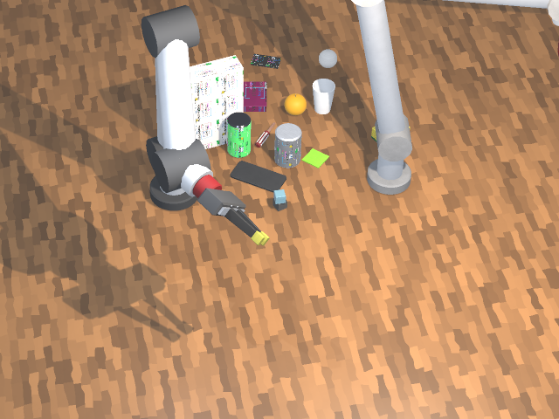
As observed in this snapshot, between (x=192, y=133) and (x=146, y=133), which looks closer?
(x=192, y=133)

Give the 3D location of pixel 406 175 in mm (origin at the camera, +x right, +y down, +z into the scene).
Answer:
(352, -96, 3868)

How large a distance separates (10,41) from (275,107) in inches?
34.03

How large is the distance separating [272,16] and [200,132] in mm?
660

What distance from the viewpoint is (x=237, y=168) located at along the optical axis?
3.911m

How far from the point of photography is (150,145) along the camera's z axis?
12.133ft

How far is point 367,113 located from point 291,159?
329 millimetres

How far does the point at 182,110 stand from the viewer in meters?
3.350

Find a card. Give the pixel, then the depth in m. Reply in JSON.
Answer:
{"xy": [265, 61], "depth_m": 4.250}

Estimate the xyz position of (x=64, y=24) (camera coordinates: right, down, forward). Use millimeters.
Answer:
(-673, -580, 4358)

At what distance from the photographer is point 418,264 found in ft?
12.085

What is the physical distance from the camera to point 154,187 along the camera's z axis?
3.813 metres

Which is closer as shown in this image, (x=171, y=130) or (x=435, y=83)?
(x=171, y=130)

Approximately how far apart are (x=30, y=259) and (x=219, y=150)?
0.648 m

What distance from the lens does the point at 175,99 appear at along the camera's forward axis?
131.91 inches

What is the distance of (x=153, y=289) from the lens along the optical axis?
11.816 ft

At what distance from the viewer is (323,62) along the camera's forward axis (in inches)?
165.46

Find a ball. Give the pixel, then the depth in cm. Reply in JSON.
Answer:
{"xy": [327, 58], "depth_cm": 419.5}

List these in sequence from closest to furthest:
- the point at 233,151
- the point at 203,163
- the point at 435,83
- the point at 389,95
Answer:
1. the point at 203,163
2. the point at 389,95
3. the point at 233,151
4. the point at 435,83
